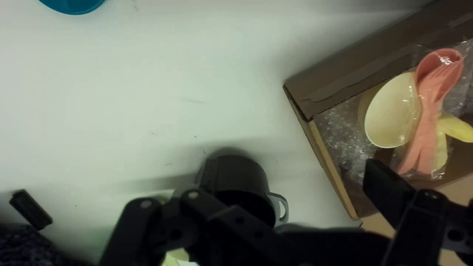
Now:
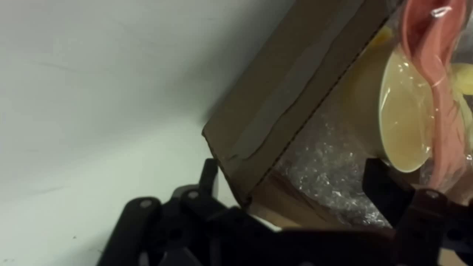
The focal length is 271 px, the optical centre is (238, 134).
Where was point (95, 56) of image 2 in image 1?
[264, 33]
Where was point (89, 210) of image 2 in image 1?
[210, 122]
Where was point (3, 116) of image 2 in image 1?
[197, 48]
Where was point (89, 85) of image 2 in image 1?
[252, 48]
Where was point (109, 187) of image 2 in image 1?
[228, 113]
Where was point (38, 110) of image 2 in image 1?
[217, 52]
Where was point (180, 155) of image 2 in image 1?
[278, 111]
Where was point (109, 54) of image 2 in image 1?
[272, 35]
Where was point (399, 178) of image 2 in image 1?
on the gripper
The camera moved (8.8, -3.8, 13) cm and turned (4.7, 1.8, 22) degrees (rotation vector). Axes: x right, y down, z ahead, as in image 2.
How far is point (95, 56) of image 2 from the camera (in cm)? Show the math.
Match in image 1: (264, 33)
Lens distortion: small
With the camera's turn undone = (264, 33) rotated by (-4.7, -1.8, -22) degrees = (221, 56)
Shift in x = 221 - 95 = 126 px
Pixels from centre = 221 - 238 = -17 px
Depth = (focal length * move right - pixels from centre * move ahead) / shift = (271 * 8.8 - (-17) * 13) / 126 = (2384.8 - (-221)) / 126 = 2605.8 / 126 = 20.7 cm
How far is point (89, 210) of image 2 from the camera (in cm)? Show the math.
Match in image 1: (210, 122)
Lens distortion: small
With the camera's turn undone = (210, 122) rotated by (-4.7, -1.8, -22) degrees = (203, 157)
Shift in x = 203 - 89 = 114 px
Pixels from centre = 203 - 238 = -35 px
Depth = (focal length * move right - pixels from centre * move ahead) / shift = (271 * 8.8 - (-35) * 13) / 114 = (2384.8 - (-455)) / 114 = 2839.8 / 114 = 24.9 cm
